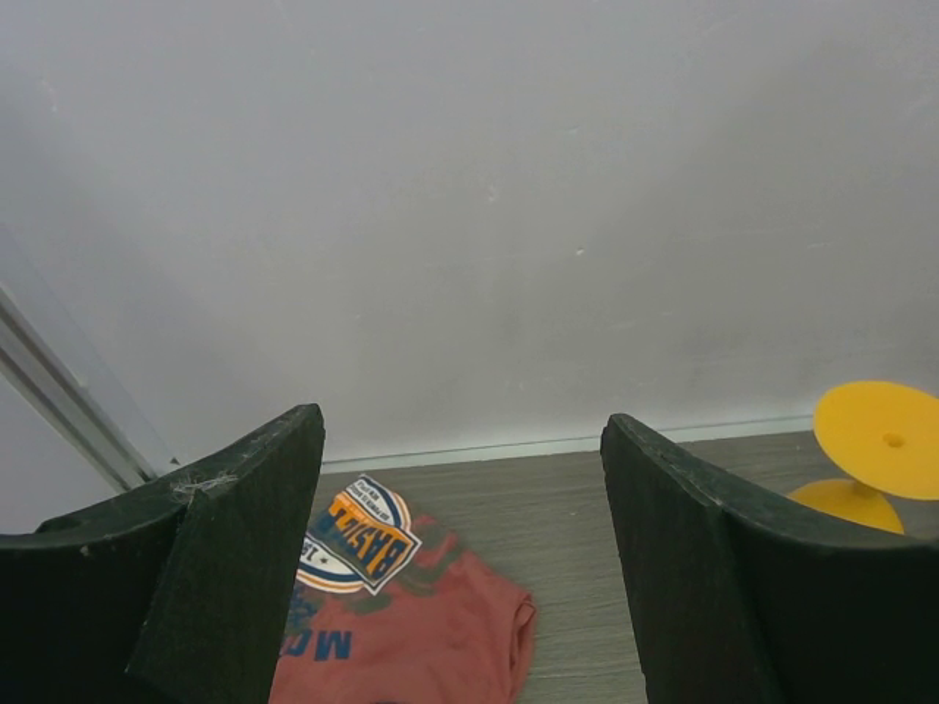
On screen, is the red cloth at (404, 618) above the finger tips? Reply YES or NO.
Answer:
NO
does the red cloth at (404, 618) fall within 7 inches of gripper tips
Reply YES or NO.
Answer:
NO
